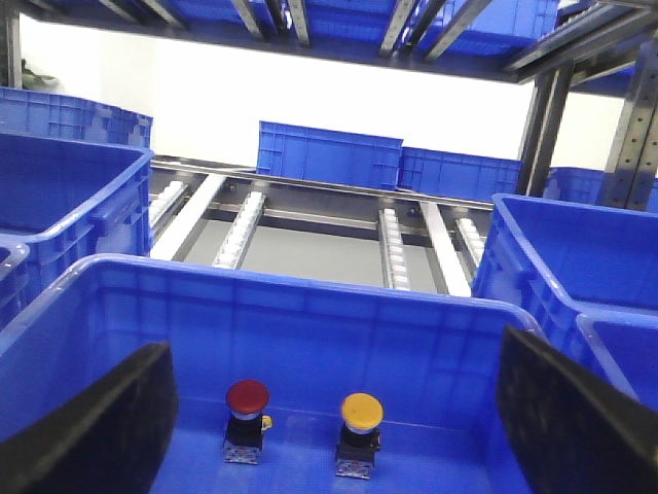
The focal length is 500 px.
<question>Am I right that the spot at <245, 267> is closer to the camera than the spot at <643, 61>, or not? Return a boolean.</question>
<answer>true</answer>
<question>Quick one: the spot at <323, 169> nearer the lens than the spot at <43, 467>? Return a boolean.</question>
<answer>false</answer>
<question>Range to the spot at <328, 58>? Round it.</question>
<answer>Looks like 2.0 m.</answer>
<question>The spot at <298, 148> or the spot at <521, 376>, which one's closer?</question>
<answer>The spot at <521, 376> is nearer the lens.</answer>
